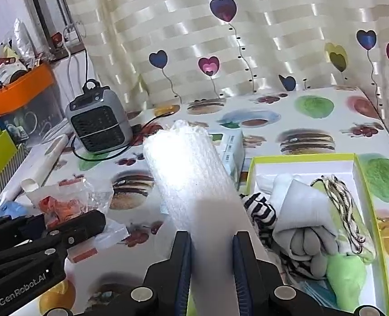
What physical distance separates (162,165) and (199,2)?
1.929 ft

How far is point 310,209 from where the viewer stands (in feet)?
0.79

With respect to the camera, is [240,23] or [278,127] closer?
[278,127]

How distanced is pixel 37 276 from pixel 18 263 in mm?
15

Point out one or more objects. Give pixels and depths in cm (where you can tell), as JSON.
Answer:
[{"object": "foam roll", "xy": [195, 193], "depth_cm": 12.6}, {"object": "green box", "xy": [376, 211]}]

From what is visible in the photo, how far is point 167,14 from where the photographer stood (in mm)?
596

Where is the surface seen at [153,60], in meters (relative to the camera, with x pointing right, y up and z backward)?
(-0.103, 0.242, -0.659)

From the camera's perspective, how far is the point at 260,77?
26.29 inches

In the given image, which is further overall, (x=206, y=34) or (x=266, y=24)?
(x=206, y=34)

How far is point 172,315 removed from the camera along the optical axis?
0.07 m

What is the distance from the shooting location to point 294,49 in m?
0.59

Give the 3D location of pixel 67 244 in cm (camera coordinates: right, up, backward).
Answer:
(-8.7, -5.7, -16.8)

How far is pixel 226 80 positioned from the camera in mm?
673

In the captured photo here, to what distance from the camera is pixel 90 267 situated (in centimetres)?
34.3

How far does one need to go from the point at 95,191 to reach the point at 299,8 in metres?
0.57

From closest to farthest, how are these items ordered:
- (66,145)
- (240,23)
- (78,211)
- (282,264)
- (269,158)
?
(78,211) → (282,264) → (269,158) → (240,23) → (66,145)

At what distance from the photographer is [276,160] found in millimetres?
381

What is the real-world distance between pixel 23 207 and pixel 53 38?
63.2cm
